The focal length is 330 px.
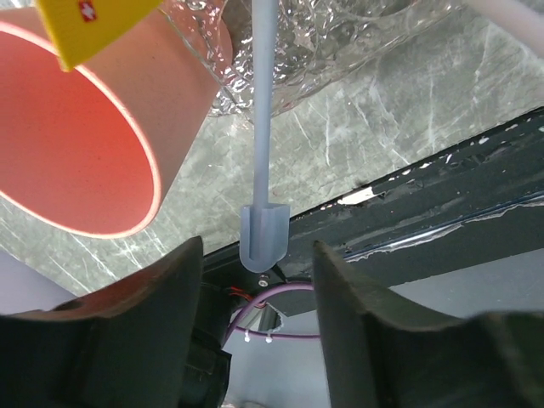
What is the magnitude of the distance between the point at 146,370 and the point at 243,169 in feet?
0.673

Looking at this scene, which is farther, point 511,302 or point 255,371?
point 255,371

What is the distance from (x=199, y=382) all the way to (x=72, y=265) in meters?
0.270

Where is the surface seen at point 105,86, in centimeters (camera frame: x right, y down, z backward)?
(-4.7, -3.4, -9.4)

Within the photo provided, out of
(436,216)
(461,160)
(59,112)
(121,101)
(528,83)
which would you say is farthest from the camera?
(436,216)

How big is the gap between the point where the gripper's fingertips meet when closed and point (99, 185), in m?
0.083

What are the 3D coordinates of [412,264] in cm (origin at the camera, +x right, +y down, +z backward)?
(12.9, 5.3, -30.1)

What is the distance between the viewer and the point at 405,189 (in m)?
0.253

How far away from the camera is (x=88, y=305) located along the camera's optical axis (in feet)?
0.243

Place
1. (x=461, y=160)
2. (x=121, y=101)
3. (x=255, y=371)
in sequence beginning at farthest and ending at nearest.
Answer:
(x=255, y=371) > (x=461, y=160) > (x=121, y=101)

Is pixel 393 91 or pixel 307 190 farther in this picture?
pixel 307 190

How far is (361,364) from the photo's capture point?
70 millimetres

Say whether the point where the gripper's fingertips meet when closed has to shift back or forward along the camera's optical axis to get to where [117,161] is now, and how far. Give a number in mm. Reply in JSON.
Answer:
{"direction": "forward", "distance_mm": 22}

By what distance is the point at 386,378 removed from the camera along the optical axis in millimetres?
60

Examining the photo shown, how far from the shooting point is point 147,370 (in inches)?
3.30

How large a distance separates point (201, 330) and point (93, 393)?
0.294 m

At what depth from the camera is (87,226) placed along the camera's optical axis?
0.481 feet

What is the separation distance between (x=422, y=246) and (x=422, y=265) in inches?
1.05

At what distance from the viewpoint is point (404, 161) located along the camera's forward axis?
239 millimetres

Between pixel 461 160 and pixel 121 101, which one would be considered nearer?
pixel 121 101

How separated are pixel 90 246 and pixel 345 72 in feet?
1.176

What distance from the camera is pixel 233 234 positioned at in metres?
0.333

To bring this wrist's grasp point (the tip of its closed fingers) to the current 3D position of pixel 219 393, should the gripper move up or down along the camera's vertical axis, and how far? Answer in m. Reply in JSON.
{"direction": "down", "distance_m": 0.149}

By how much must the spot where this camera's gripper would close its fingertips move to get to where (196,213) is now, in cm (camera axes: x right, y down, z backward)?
(-6.6, -1.0, -17.4)

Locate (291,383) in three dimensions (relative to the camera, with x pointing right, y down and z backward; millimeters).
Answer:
(35, 299, -556)

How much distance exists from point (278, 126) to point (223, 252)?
0.539ft

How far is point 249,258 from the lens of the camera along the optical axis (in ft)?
0.479
